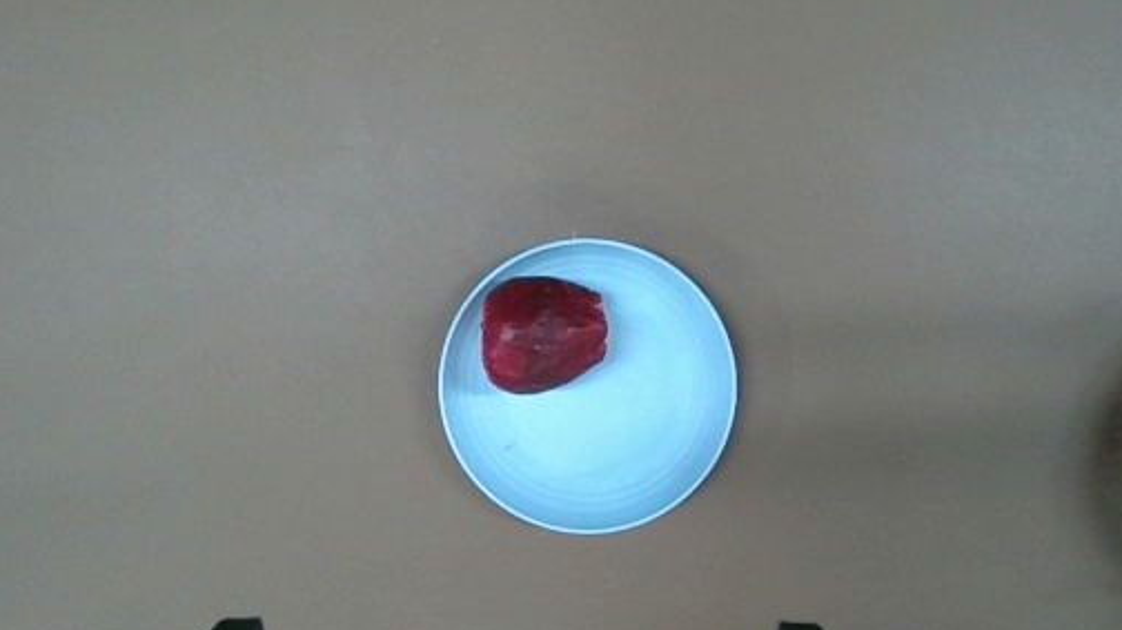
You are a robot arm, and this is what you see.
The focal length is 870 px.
[request] From one position equally far from both, which of the blue plate located at 595,455 or the maroon apple would only fit entirely in the frame at a wider zoom?
[reply] the blue plate
[request] With the maroon apple in the right hand and the blue plate located at 595,455 in the left, each pinched across its width, which hand has the smaller gap between its fingers, right arm or left arm?
[reply] right arm
